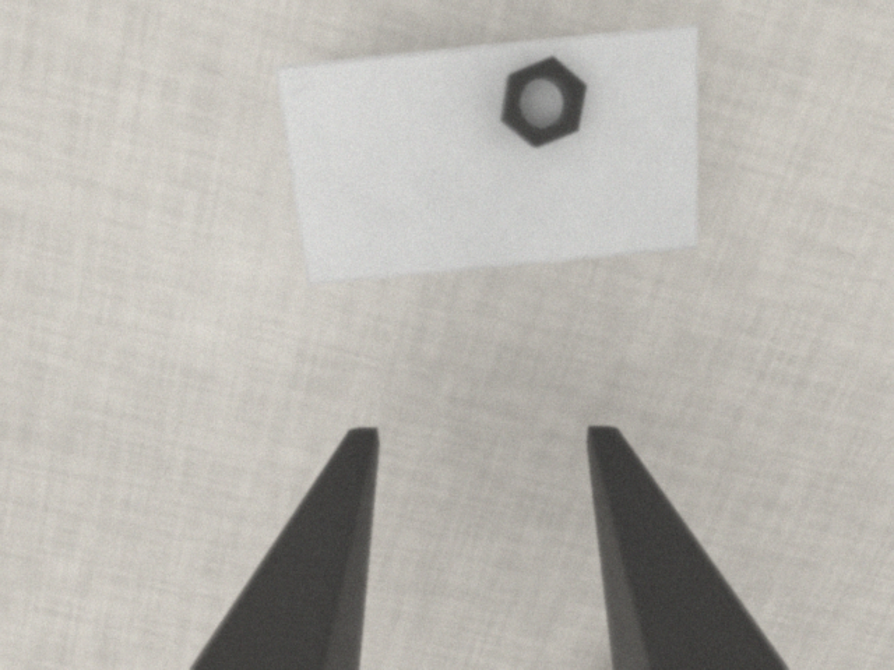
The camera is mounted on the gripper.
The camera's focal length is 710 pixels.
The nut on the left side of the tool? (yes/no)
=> no
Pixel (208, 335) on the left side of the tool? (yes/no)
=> yes
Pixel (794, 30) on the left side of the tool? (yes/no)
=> no
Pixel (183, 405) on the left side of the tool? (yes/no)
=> yes
